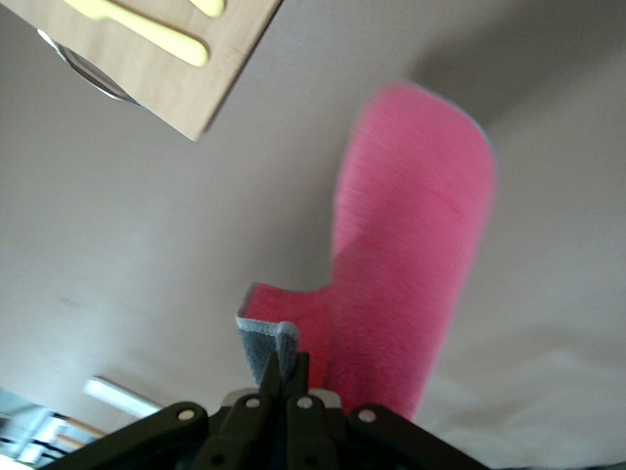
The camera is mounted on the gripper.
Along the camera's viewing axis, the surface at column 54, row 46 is 37.4cm out.
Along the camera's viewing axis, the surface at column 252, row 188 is 44.3cm out.
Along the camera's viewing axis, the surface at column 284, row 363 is 14.2cm out.
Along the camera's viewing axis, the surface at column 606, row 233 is 38.6cm out.
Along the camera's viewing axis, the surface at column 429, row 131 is 19.6cm out.
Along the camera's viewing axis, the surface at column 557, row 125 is 33.1cm out.
